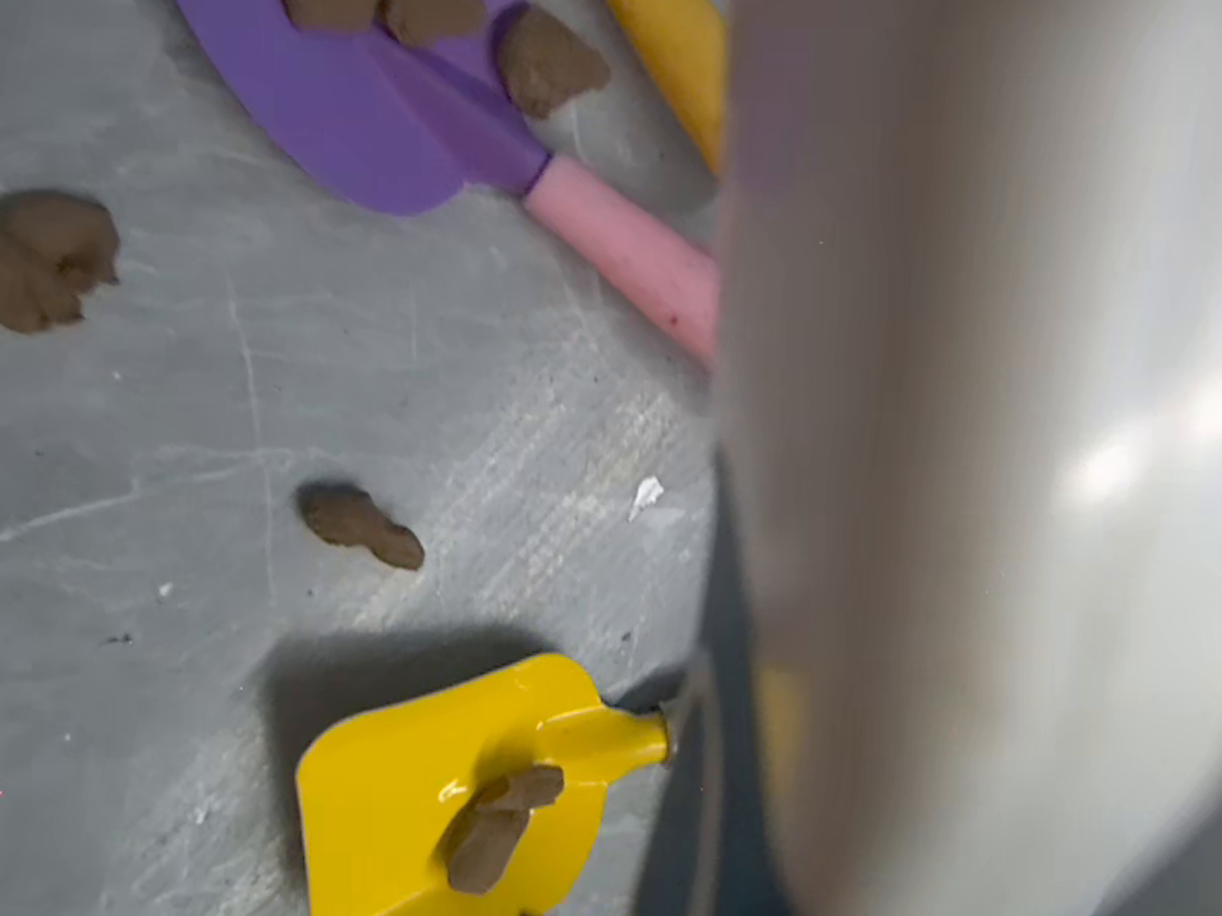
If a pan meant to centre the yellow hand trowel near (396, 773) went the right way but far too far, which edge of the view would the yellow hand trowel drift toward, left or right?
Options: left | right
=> right
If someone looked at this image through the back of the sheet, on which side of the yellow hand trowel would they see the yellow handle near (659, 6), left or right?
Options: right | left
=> left
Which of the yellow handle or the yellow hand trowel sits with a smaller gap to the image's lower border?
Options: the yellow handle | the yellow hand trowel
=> the yellow hand trowel
